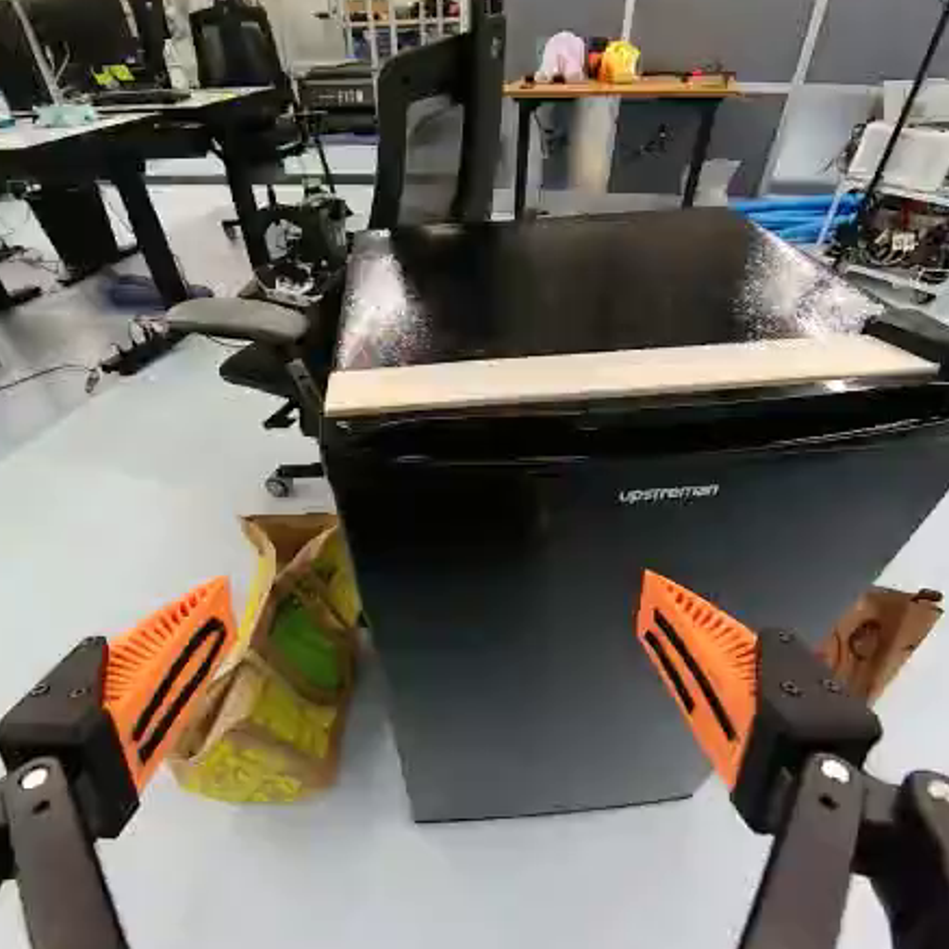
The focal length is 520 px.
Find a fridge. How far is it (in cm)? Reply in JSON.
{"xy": [557, 628], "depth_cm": 46.7}
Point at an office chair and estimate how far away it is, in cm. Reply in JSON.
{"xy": [426, 140], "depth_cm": 72.7}
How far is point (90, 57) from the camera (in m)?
1.629
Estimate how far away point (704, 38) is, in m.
2.314
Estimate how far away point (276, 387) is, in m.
1.046
